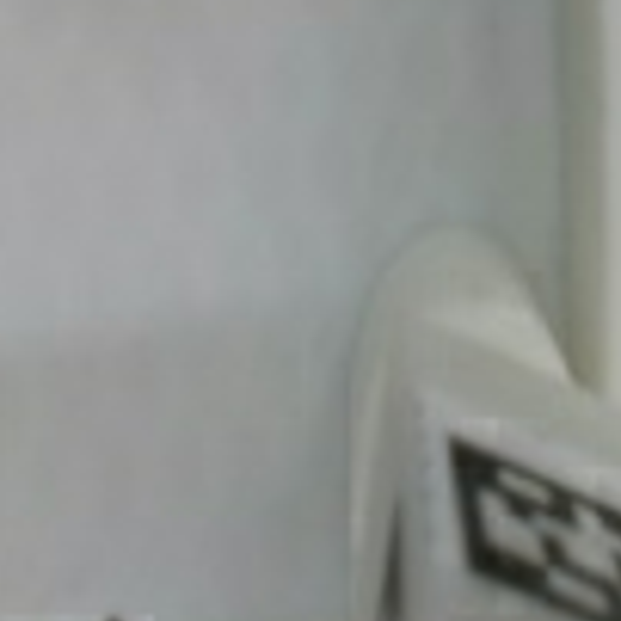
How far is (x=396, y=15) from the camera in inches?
5.79

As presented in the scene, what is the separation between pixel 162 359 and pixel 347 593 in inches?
1.42

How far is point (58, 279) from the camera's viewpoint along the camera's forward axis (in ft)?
0.507

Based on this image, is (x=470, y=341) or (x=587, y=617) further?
(x=470, y=341)

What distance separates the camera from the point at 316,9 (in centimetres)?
14.7

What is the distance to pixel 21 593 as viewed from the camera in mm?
162

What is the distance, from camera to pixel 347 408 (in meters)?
0.155

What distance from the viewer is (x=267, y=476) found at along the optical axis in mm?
158

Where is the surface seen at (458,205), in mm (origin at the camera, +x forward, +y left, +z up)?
(151, -23, 9)

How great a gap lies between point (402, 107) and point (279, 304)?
26 millimetres

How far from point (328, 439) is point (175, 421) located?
0.024m

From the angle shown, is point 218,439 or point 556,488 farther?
point 218,439

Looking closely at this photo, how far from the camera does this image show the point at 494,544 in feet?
0.279

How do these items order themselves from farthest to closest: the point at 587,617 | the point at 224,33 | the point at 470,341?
the point at 224,33
the point at 470,341
the point at 587,617

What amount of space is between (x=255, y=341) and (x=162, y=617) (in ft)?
0.096

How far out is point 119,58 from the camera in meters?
0.150

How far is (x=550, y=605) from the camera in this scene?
8.1 centimetres

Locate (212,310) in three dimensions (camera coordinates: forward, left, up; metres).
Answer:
(0.154, 0.015, 0.000)

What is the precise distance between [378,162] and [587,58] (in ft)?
0.115

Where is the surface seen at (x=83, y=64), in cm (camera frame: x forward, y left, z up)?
(15.0, 3.3, 2.1)

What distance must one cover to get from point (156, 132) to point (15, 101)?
20mm

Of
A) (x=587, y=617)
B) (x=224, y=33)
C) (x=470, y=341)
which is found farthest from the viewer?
(x=224, y=33)

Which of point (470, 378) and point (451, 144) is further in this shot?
point (451, 144)
